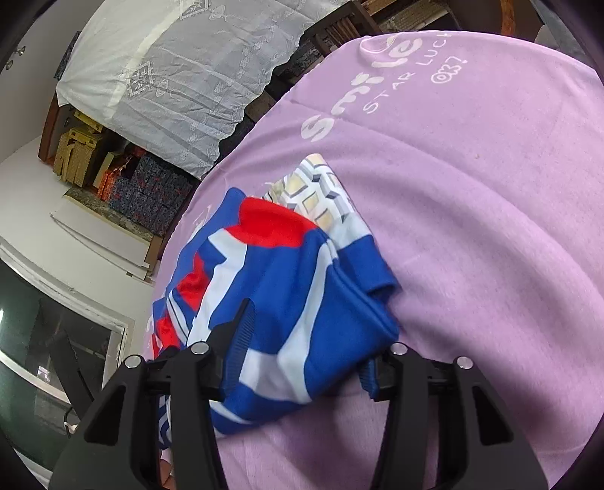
How far back from the lens is the spot at 196,420?
About 4.4 cm.

How far back from the lens is the spot at 449,314?
About 8.2 cm.

How far back from the lens is the spot at 371,330?
About 8.4 cm.

How far back from the lens is the spot at 220,190?
About 46.6 cm.

How far back from the lens is the spot at 264,307?
About 12.5 cm.

